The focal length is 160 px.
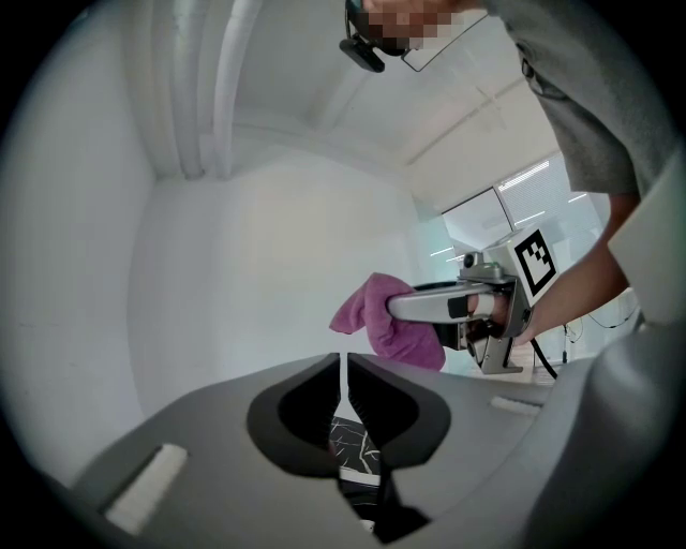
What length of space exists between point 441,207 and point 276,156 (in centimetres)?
253.0

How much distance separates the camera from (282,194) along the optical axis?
104.3 cm

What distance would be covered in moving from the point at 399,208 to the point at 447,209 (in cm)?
127.0

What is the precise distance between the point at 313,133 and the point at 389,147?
1.338 metres

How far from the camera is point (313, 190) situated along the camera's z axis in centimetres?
118.8

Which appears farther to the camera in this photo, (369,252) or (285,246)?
(369,252)

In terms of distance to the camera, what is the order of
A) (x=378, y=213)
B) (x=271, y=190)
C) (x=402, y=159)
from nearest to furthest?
(x=271, y=190) < (x=378, y=213) < (x=402, y=159)

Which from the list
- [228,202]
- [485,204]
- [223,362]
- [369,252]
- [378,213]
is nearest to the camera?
[223,362]

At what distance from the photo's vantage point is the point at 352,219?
1.299 metres

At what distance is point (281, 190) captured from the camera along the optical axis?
1.049 metres

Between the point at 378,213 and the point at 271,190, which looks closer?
the point at 271,190

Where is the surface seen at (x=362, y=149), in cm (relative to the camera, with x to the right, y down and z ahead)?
(28.3, -169.0, 185.1)

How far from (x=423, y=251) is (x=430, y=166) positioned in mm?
1659

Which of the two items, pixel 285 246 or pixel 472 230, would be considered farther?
pixel 472 230

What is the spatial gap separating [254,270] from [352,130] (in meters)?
2.352

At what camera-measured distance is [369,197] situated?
150.2cm

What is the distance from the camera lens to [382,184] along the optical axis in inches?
67.01

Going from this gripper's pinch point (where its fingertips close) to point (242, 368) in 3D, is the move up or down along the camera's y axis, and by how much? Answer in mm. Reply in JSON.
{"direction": "down", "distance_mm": 431}

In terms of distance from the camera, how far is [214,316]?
0.687m

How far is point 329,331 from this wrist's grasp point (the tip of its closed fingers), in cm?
90.9

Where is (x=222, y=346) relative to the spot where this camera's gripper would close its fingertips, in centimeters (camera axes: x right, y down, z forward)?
(-61.4, 31.5, 55.8)

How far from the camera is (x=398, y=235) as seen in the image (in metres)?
1.546

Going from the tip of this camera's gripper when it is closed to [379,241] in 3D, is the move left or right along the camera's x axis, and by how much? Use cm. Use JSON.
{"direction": "right", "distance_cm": 32.8}

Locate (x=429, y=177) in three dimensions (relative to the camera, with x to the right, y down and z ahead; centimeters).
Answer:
(145.4, -161.8, 225.6)

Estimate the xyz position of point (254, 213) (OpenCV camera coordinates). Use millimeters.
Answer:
(-553, -385, 916)

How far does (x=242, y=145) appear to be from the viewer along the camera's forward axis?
0.991 meters

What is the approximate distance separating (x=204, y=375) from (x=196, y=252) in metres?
0.653
